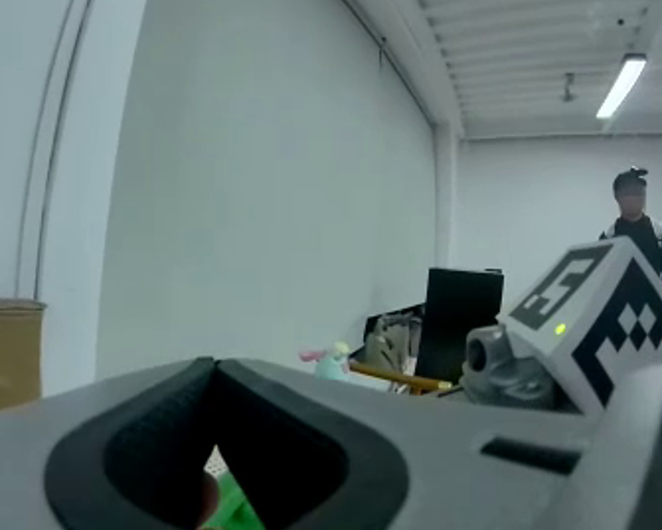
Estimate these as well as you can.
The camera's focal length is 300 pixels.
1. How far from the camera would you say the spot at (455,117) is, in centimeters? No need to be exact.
391 cm
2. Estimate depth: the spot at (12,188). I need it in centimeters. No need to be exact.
24 cm
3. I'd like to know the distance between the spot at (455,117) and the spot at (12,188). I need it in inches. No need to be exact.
183 in
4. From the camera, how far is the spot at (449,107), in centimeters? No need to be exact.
357 cm
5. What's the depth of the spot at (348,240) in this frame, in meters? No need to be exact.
1.65 m
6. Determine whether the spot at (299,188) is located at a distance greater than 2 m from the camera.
No
